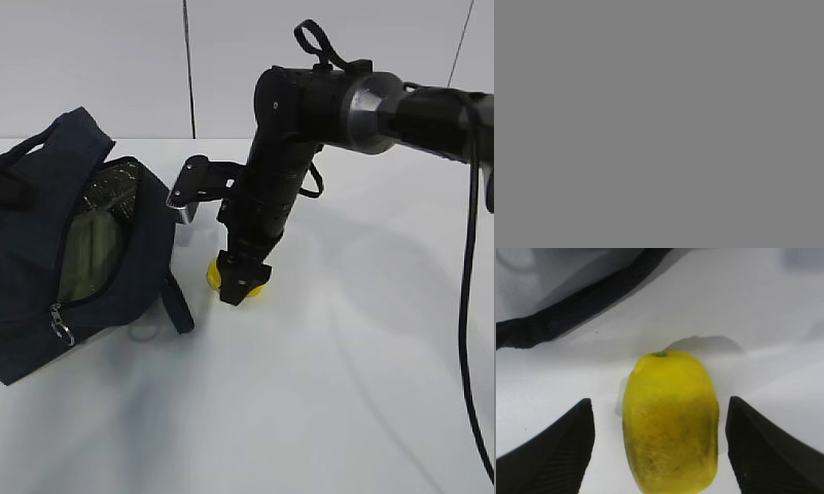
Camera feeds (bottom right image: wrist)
Estimate how far from the lens the lemon at column 670, row 419 is. Answer: Approximately 113 mm
teleop check: sideways distance from claw to the lemon at column 670, row 419? Answer: Right by 5 mm
